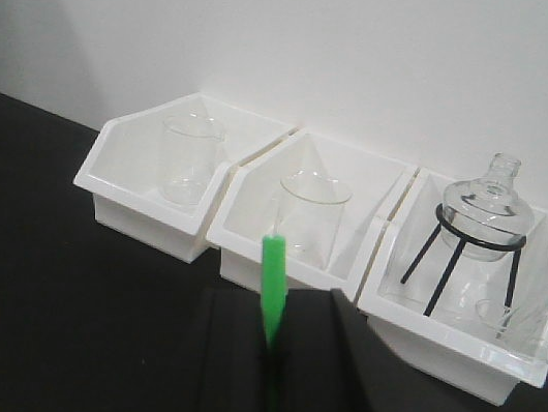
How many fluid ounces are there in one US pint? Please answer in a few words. 16 US fluid ounces
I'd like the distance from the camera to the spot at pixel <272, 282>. About 112 millimetres from the camera.
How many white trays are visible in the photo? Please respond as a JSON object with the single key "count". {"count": 3}
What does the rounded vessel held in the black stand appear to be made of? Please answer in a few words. Clear glass or plastic
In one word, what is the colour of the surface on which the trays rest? Black
